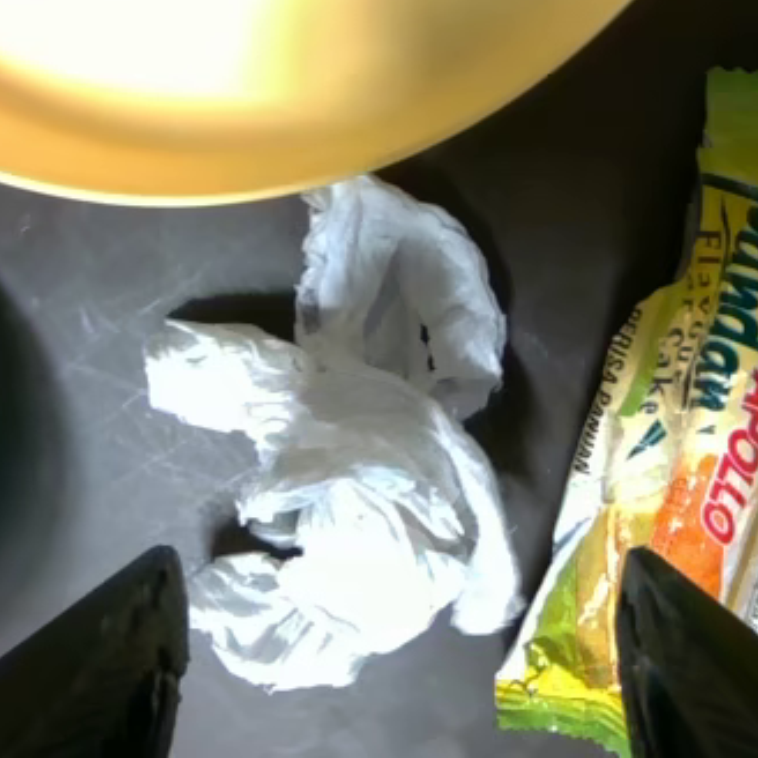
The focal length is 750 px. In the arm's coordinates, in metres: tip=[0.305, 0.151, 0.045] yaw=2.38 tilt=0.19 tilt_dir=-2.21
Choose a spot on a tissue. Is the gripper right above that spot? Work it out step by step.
Tissue: pixel (354, 493)
Going straight down, the gripper lands at: (397, 500)
Gap right in the image: about -0.007 m
Gap up in the image: about 0.000 m
Image right, in the arm's axes = (cos(yaw), sin(yaw)) = (cos(2.38), sin(2.38)) = (-0.724, 0.690)
Image up, in the arm's axes = (-sin(yaw), cos(yaw)) = (-0.690, -0.724)
Move = gap right * image right + gap up * image up = -0.007 * (-0.724, 0.690) + 0.000 * (-0.690, -0.724) = (0.005, -0.005) m
Goal = tip + move = (0.305, 0.151) + (0.005, -0.005) = (0.310, 0.146) m
Length of the move = sqrt(0.005^2 + (-0.005)^2) = 0.007 m
Lined up (within 0.02 m)? 0.007 < 0.02, so yes
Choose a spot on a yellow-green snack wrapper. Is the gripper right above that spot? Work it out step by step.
Yellow-green snack wrapper: pixel (745, 389)
Going straight down, the gripper lands at: (397, 500)
Gap right in the image: about 0.059 m
Gap up in the image: about 0.018 m
Image right, in the arm's axes = (cos(yaw), sin(yaw)) = (cos(2.38), sin(2.38)) = (-0.724, 0.690)
Image up, in the arm's axes = (-sin(yaw), cos(yaw)) = (-0.690, -0.724)
Move = gap right * image right + gap up * image up = 0.059 * (-0.724, 0.690) + 0.018 * (-0.690, -0.724) = (-0.055, 0.028) m
Goal = tip + move = (0.305, 0.151) + (-0.055, 0.028) = (0.250, 0.179) m
Length of the move = sqrt((-0.055)^2 + 0.028^2) = 0.062 m
Lined up (within 0.02 m)? 0.062 >= 0.02, so no
